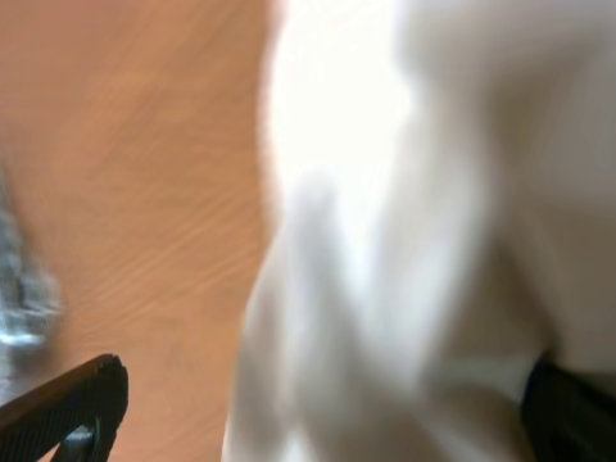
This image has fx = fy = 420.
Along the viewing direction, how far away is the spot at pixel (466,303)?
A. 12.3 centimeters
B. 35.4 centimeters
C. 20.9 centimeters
A

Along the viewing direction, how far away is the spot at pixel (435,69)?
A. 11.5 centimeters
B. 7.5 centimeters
A

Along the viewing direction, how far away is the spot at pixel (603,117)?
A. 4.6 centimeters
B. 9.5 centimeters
B

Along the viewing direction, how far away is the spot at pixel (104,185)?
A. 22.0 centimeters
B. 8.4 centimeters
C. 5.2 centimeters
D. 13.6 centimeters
A

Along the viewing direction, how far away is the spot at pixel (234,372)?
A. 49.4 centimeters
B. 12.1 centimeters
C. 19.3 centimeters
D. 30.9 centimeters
C

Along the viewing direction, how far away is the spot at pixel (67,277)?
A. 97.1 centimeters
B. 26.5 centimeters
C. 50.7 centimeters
B

